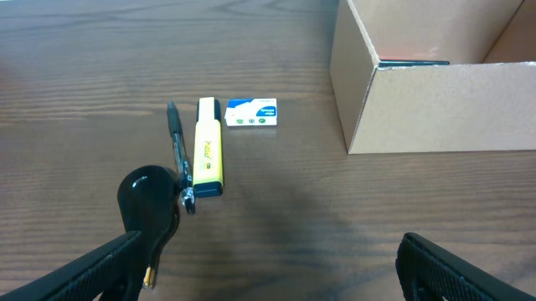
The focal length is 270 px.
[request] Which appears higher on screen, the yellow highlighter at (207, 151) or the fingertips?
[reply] The yellow highlighter at (207, 151).
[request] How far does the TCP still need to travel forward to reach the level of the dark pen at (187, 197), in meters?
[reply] 0.114 m.
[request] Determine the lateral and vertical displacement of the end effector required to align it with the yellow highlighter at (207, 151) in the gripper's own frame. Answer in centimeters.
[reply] Left 5.7 cm / down 3.8 cm.
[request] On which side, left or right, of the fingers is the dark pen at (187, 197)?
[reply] Left.
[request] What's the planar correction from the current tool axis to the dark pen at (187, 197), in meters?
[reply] Left 0.068 m / down 0.062 m.
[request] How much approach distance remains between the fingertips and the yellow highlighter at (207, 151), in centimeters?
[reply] 15.2 cm.
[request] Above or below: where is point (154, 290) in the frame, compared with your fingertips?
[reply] Below.
